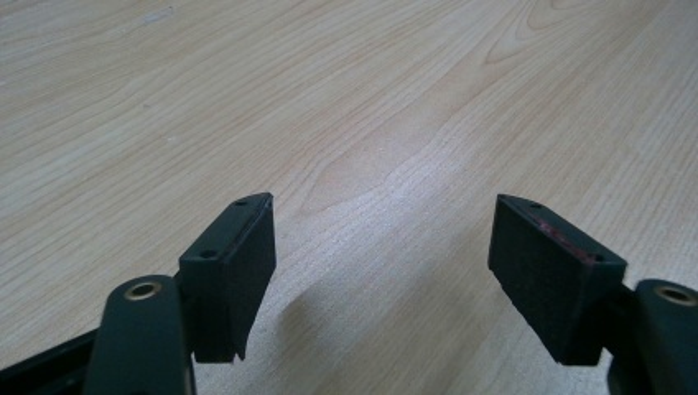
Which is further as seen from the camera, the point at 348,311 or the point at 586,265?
the point at 348,311

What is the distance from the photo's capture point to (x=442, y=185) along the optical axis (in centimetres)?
14.7

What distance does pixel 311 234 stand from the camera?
0.14 meters

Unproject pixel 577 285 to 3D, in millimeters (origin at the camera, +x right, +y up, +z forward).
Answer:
(44, -17, 69)

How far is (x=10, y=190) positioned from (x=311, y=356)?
0.15 metres

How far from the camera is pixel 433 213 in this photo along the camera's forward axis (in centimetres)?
13.9

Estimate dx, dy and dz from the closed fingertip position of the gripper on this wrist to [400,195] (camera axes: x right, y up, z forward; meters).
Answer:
(0.011, 0.009, 0.031)

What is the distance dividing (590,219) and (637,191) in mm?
27

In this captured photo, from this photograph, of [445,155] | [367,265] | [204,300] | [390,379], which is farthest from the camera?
[445,155]

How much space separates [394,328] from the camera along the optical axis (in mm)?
115

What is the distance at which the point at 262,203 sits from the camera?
88mm

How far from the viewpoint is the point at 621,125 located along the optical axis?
0.532ft

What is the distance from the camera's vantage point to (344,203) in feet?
0.47

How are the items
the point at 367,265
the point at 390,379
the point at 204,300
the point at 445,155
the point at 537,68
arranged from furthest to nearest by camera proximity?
the point at 537,68
the point at 445,155
the point at 367,265
the point at 390,379
the point at 204,300

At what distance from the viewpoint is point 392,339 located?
0.369ft

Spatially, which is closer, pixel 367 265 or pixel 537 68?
pixel 367 265

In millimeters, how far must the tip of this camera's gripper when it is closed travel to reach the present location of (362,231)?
23

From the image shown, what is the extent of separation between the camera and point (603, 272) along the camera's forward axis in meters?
0.07

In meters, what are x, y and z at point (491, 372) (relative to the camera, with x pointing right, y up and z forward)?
(0.042, -0.052, 0.106)

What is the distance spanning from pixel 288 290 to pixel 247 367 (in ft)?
0.09

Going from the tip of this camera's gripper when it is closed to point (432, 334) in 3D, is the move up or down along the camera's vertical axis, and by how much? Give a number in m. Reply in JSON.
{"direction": "down", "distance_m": 0.036}

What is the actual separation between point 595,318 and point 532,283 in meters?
0.01

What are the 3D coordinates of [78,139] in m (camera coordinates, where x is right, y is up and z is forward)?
(-0.129, 0.028, 0.169)

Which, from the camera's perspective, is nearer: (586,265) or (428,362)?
(586,265)

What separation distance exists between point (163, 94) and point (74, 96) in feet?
0.16

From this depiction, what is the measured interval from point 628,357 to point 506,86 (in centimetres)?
14.8

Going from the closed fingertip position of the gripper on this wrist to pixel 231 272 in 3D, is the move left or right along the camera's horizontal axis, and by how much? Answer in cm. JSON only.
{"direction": "left", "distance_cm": 3.2}
